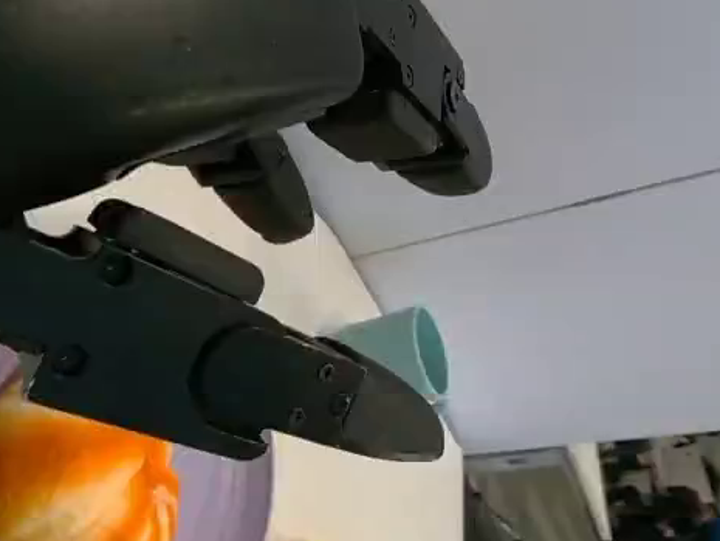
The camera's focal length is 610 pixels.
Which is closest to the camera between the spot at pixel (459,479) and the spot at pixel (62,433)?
The spot at pixel (62,433)

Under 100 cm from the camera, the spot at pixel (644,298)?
Yes

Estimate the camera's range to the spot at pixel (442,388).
51.6 cm

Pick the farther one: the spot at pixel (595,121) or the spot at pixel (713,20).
The spot at pixel (595,121)

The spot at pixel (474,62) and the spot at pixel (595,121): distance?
10.9 cm

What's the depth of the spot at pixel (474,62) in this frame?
47.1 cm

